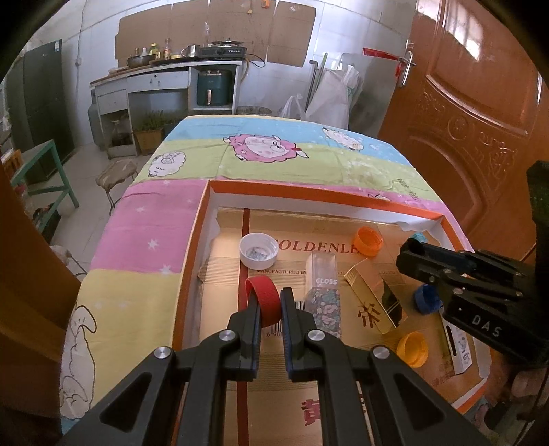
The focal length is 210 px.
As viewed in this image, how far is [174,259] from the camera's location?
15.9 centimetres

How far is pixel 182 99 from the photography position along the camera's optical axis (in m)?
1.293

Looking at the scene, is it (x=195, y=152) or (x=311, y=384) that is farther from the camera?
(x=195, y=152)

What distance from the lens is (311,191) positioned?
0.194 meters

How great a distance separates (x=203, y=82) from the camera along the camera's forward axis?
3.688 ft

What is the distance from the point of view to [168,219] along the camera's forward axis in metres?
0.185

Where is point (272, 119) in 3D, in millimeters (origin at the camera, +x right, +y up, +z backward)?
(-1, 263, -409)

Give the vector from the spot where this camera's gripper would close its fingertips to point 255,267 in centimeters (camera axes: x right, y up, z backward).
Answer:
(-1.2, 1.4, -2.6)

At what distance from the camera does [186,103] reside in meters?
1.313

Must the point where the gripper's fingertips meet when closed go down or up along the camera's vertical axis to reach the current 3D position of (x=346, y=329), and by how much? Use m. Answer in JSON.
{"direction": "down", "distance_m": 0.031}

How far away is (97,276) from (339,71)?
154.7cm

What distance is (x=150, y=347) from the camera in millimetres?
111

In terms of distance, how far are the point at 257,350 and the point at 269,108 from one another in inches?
76.20

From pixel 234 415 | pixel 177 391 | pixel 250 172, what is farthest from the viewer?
pixel 250 172

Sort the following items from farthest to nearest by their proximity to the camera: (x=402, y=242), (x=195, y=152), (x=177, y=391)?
(x=195, y=152), (x=402, y=242), (x=177, y=391)

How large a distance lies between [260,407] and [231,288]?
86 millimetres

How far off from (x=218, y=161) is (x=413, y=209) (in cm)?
25.7

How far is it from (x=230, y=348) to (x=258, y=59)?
6.335 ft

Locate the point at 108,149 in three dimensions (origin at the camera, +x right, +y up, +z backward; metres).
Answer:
(-1.427, 0.784, -1.291)

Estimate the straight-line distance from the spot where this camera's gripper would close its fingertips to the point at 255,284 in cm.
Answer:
2.5

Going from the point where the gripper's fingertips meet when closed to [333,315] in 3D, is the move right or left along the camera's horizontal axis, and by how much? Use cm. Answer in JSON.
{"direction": "right", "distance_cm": 3.8}

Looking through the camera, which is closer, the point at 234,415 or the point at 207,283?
the point at 234,415

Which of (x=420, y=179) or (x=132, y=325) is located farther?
(x=420, y=179)

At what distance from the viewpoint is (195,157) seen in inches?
10.51

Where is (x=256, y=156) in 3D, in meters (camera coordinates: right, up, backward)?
(-0.024, 0.120, -0.287)

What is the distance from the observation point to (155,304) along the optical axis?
0.131 metres
